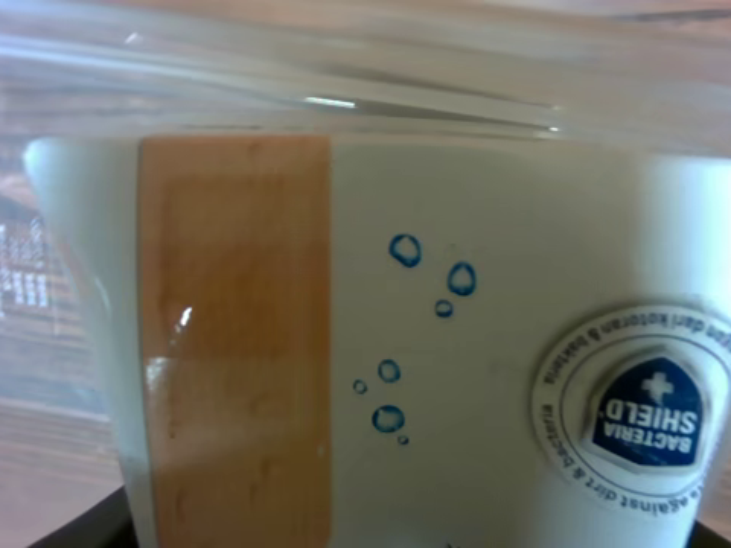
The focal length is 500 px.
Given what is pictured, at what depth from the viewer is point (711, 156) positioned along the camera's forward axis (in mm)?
132

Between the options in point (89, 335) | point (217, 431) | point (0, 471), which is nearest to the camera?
point (217, 431)

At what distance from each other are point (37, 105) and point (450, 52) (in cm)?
12.4

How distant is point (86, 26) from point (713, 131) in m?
0.179

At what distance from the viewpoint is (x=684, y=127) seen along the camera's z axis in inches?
5.16

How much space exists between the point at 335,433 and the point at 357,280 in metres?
0.018

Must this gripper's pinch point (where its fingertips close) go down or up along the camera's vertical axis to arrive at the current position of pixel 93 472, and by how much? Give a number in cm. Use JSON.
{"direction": "down", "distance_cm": 4.0}

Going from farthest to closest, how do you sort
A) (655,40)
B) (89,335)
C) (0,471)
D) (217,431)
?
(0,471) → (89,335) → (655,40) → (217,431)

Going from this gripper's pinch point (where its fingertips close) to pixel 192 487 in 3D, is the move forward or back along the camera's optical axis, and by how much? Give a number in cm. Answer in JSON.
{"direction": "back", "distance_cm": 3.6}

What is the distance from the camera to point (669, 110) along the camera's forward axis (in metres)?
0.130

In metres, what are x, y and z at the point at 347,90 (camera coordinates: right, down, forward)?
(-0.005, -0.052, 0.139)

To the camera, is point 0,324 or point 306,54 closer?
point 306,54

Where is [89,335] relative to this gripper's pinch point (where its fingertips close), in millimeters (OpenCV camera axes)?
(-97, -13, 76)

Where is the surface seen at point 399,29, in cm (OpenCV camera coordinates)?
(0.9, -6.6, 13.3)

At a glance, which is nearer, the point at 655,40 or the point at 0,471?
the point at 655,40

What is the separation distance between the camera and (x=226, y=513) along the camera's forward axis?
2.34 inches

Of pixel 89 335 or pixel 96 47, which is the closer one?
pixel 96 47

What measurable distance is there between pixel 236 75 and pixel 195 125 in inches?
0.76

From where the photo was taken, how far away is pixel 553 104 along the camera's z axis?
0.438 ft

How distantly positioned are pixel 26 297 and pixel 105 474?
7.1cm

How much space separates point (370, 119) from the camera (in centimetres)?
14.0

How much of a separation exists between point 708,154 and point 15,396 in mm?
239

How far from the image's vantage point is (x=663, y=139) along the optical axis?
13.3 centimetres

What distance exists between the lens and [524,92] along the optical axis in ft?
0.438

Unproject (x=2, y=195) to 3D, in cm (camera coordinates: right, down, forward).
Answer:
(-11.6, -2.5, 16.0)

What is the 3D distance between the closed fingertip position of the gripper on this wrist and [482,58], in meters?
0.104

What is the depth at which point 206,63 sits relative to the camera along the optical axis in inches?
5.58
